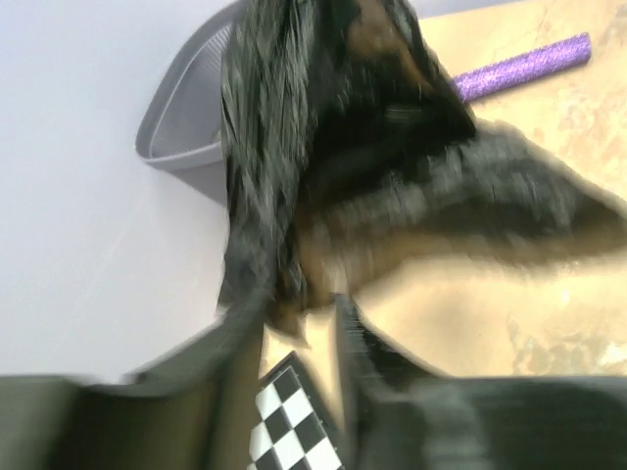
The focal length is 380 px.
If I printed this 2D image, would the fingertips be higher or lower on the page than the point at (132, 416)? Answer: Higher.
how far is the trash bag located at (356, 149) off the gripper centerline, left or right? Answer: Right 2.4 centimetres.
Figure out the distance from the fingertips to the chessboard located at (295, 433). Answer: 39.9 centimetres.
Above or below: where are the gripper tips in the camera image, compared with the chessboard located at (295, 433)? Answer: Above.
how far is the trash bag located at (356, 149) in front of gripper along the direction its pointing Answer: 5.3 centimetres.
